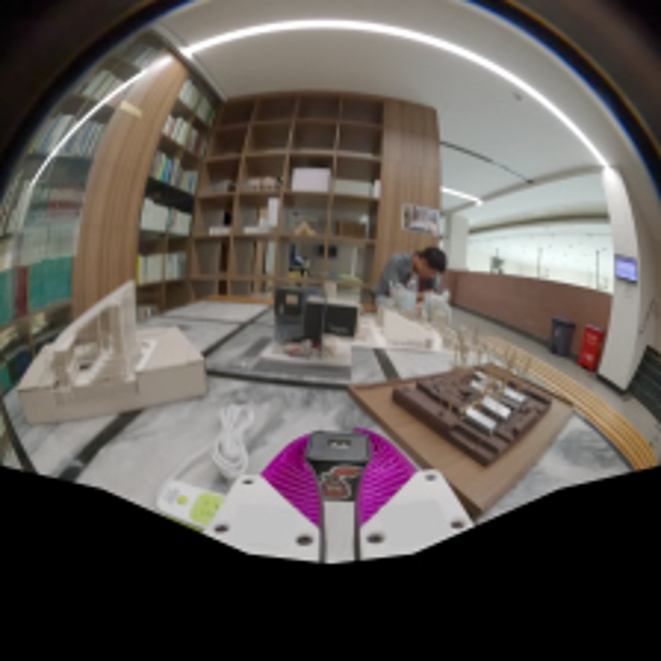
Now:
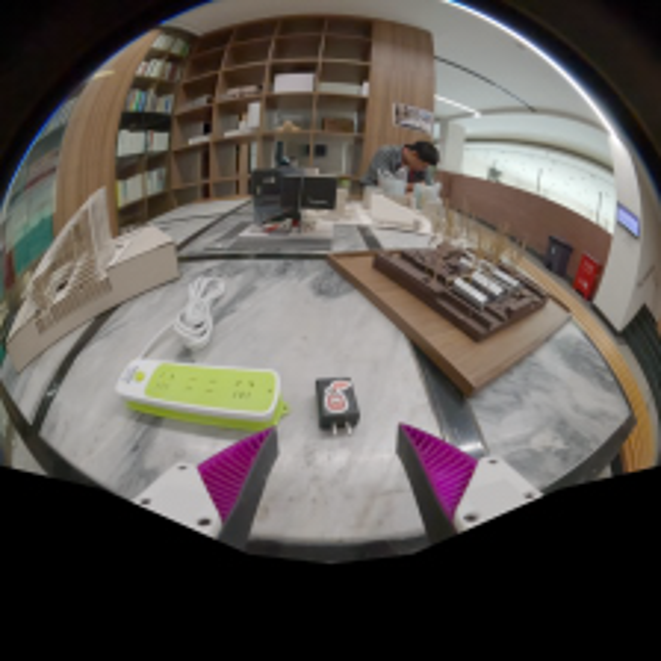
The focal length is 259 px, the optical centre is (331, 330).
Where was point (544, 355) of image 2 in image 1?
[547, 461]
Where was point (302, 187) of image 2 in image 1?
[325, 314]
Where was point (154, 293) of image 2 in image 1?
[182, 407]
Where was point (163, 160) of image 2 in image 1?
[184, 245]
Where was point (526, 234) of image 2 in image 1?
[530, 322]
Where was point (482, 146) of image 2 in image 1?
[484, 235]
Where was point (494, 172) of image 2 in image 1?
[496, 261]
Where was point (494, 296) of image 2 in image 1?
[502, 419]
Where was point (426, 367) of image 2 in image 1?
hidden
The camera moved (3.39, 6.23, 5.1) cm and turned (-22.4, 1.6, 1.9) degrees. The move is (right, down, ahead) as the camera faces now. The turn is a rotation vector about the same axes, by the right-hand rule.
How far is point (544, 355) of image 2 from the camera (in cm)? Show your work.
In image 1: (547, 461)
Lens distortion: too large to triangulate
Depth by eye ≈ 35.3 cm
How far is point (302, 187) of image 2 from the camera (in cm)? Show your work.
In image 1: (325, 314)
Lens distortion: too large to triangulate
Depth by eye ≈ 62.8 cm
